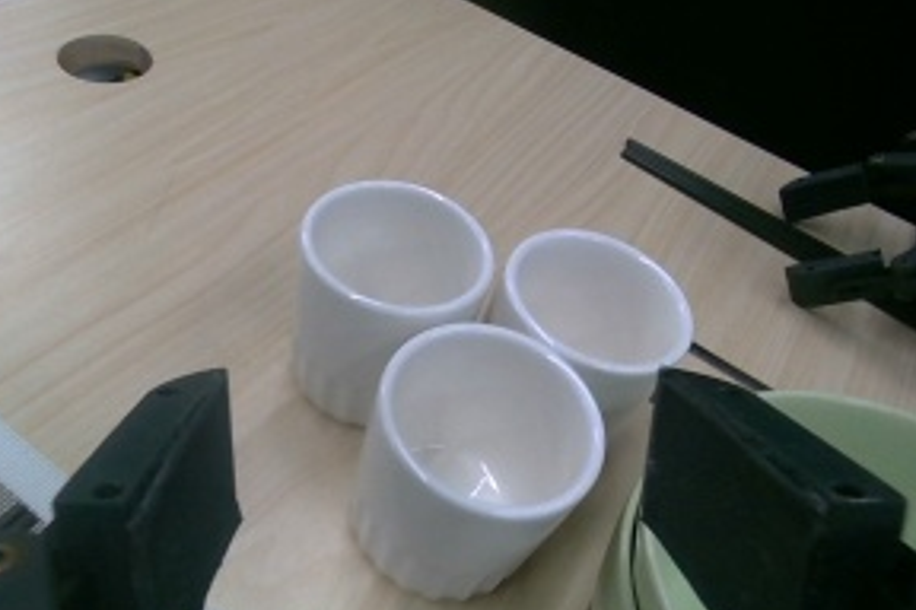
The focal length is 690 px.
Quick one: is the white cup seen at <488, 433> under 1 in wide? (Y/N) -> N.
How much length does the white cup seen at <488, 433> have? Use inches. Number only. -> 3.3
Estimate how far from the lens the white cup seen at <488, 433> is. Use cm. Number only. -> 22.6
